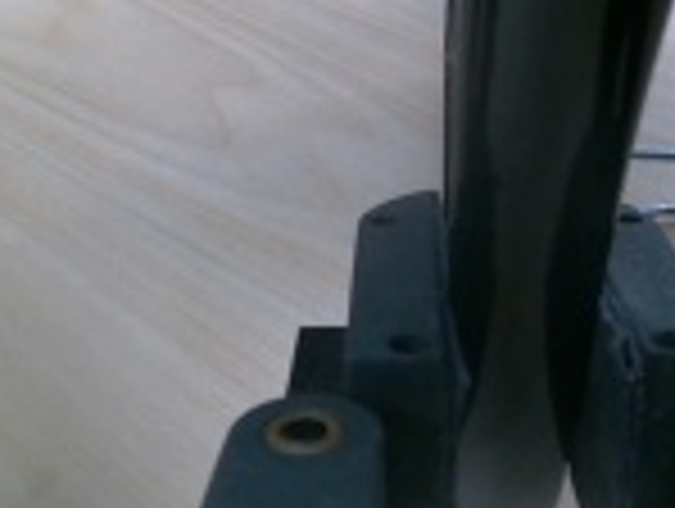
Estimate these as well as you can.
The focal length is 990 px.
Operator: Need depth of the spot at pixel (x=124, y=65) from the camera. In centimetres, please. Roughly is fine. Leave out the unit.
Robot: 28
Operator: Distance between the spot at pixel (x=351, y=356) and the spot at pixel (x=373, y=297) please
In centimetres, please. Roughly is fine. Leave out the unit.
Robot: 1
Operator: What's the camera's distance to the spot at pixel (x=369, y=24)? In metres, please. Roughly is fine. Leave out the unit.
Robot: 0.27
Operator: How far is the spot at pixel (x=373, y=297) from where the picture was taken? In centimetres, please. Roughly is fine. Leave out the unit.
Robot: 9
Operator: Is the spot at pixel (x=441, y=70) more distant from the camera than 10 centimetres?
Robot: Yes.
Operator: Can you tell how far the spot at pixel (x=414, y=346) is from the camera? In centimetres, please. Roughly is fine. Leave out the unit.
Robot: 8
